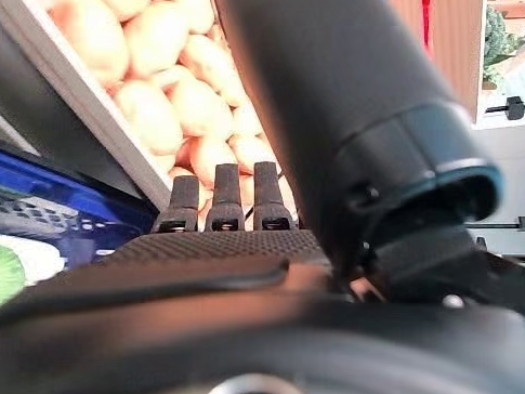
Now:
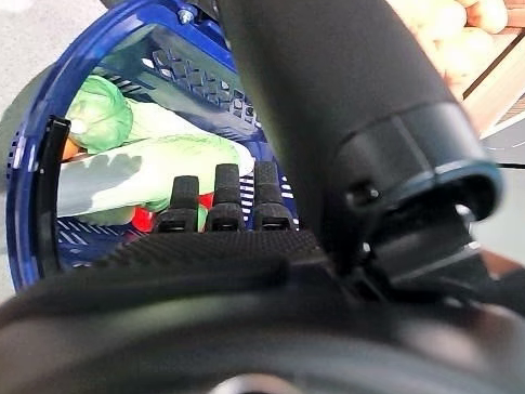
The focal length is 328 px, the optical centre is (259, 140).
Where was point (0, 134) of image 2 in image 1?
out of view
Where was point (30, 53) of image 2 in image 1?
out of view
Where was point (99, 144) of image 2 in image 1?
out of view
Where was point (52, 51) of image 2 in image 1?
out of view
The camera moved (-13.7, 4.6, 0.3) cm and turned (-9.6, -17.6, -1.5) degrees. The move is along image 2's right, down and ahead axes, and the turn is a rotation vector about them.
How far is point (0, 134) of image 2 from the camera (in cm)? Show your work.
In image 1: out of view, so can't triangulate
Depth ≈ 46.1 cm
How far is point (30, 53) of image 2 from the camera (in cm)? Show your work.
In image 1: out of view, so can't triangulate
Depth ≈ 48.4 cm
